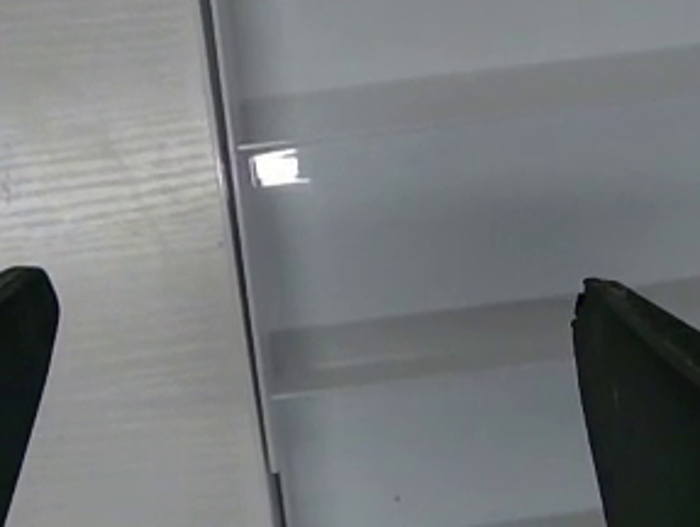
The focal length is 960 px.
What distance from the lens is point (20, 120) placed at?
332mm

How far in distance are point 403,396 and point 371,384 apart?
0.012 meters

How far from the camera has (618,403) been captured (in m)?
0.128

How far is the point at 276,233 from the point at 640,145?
130 millimetres

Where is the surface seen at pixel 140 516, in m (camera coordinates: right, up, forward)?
(-0.074, -0.089, 0.347)

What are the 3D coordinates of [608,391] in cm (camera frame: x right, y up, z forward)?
(3.5, -1.7, 13.2)

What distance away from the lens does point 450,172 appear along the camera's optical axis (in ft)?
1.093

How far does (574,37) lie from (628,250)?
0.076 metres

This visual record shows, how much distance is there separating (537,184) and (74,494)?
7.75 inches

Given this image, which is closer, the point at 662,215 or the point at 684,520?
the point at 684,520

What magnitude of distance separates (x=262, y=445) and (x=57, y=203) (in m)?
0.112

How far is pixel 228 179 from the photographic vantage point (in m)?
0.297

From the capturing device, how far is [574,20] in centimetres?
32.8

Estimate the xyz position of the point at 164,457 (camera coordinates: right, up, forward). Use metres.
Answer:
(-0.066, -0.068, 0.345)

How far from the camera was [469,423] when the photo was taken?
0.342 m

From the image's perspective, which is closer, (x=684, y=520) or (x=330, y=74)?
(x=684, y=520)

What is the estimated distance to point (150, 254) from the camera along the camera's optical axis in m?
0.338

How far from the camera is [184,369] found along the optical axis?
0.342m

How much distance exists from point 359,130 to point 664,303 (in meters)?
0.123

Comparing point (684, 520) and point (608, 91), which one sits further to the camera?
point (608, 91)

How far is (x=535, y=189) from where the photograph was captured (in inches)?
13.16
